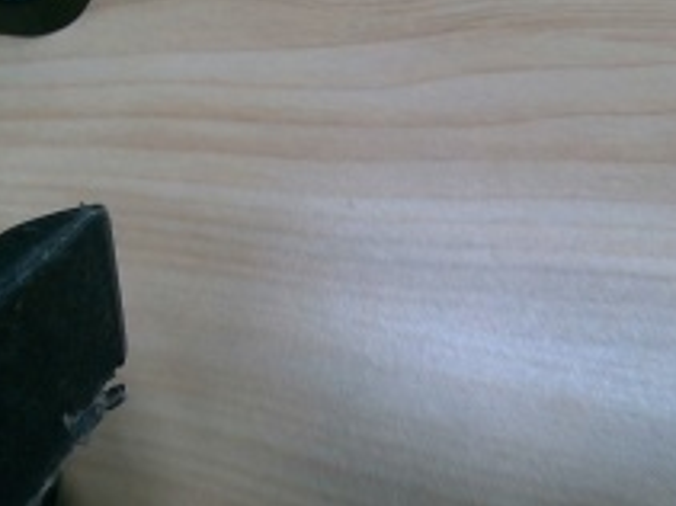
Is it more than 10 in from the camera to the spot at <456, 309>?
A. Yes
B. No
B.
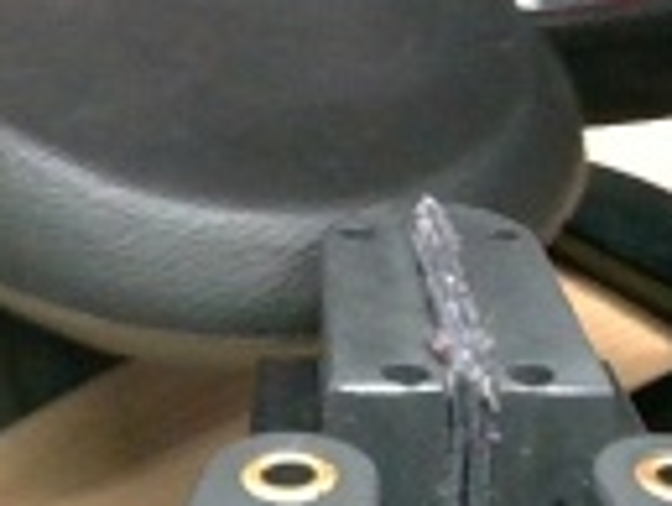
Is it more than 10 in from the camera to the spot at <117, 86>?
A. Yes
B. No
B.
